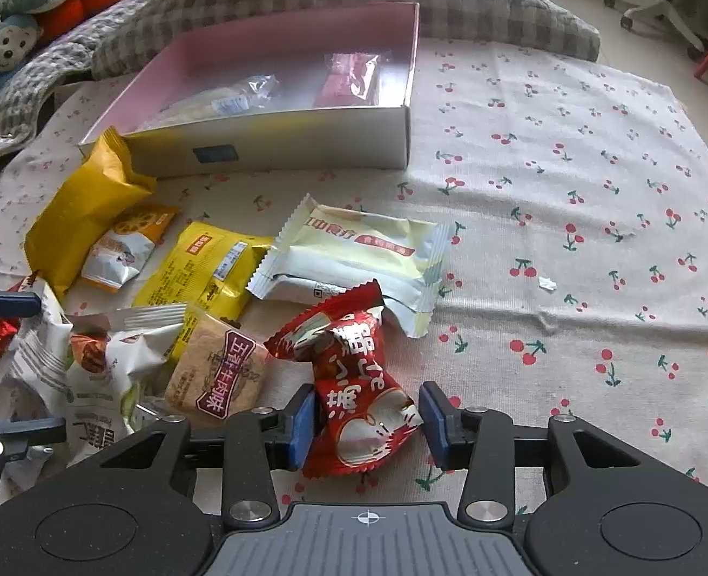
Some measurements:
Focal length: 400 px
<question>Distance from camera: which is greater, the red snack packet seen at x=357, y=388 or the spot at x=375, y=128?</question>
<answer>I'd go with the spot at x=375, y=128.</answer>
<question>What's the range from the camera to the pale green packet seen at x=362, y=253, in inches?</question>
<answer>The depth is 8 in.</answer>
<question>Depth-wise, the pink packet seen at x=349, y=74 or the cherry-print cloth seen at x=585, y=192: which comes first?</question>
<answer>It looks like the cherry-print cloth is nearer.</answer>
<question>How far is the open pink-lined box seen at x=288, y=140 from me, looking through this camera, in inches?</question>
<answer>Close to 9 in.</answer>
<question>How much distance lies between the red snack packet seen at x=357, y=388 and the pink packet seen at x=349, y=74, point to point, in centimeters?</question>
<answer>Somewhere around 24 cm.</answer>
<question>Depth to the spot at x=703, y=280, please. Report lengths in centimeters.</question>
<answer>It's about 17 cm away.</answer>
